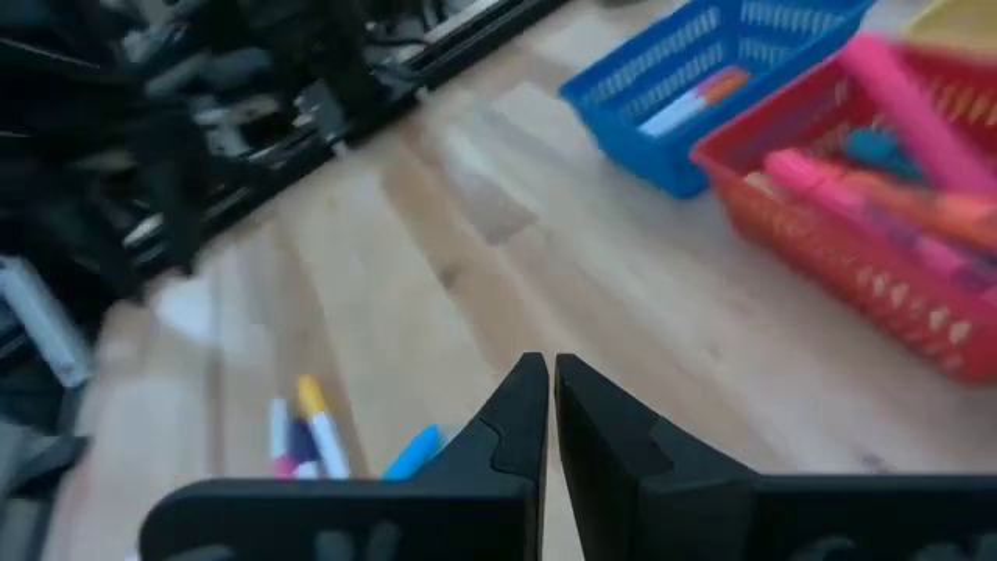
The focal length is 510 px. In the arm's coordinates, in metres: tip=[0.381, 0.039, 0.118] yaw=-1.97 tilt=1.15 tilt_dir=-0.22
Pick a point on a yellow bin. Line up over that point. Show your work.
Yellow bin: at (971, 28)
Where the gripper would land: (647, 546)
Error right in the picture ≈ 0.216 m
Error up in the picture ≈ 0.215 m
Picture right, in the arm's axes = (cos(yaw), sin(yaw)) = (cos(-1.97), sin(-1.97)) = (-0.389, -0.921)
Picture up, in the arm's axes = (-sin(yaw), cos(yaw)) = (0.921, -0.389)
Move = error right × picture right + error up × picture up = 0.216 × (-0.389, -0.921) + 0.215 × (0.921, -0.389) = (0.114, -0.283) m
Target = tip + move = (0.381, 0.039) + (0.114, -0.283) = (0.495, -0.244) m
Distance to move = √(0.114² + (-0.283)²) = 0.305 m
Lined up before the move (within 0.02 m)? 0.305 ≥ 0.02, so no
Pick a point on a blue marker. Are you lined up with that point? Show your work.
Blue marker: at (424, 446)
Where the gripper would land: (647, 546)
Error right in the picture ≈ -0.103 m
Error up in the picture ≈ 0.055 m
Picture right, in the arm's axes = (cos(yaw), sin(yaw)) = (cos(-1.97), sin(-1.97)) = (-0.389, -0.921)
Picture up, in the arm's axes = (-sin(yaw), cos(yaw)) = (0.921, -0.389)
Move = error right × picture right + error up × picture up = -0.103 × (-0.389, -0.921) + 0.055 × (0.921, -0.389) = (0.091, 0.073) m
Target = tip + move = (0.381, 0.039) + (0.091, 0.073) = (0.472, 0.112) m
Distance to move = √(0.091² + 0.073²) = 0.117 m
Lined up (within 0.02 m)? 0.117 ≥ 0.02, so no
